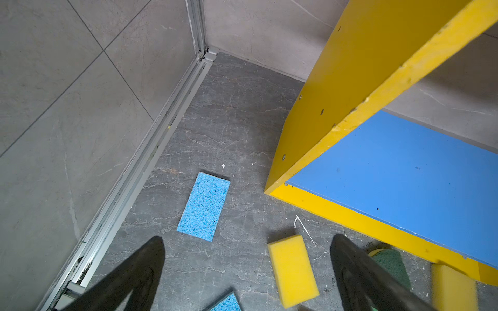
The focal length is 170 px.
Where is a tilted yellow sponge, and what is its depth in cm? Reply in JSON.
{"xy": [292, 269], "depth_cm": 33.2}
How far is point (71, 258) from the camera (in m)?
0.369
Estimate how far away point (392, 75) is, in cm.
8.6
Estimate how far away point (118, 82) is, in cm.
34.6
